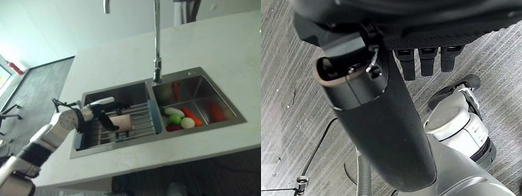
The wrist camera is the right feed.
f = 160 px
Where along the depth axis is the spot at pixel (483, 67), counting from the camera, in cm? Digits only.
54.0
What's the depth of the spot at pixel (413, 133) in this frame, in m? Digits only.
0.083
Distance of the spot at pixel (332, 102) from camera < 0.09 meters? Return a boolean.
true
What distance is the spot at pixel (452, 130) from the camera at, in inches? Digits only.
10.3
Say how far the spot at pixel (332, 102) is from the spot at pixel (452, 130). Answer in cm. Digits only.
23.6
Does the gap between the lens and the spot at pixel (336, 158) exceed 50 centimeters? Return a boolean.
true
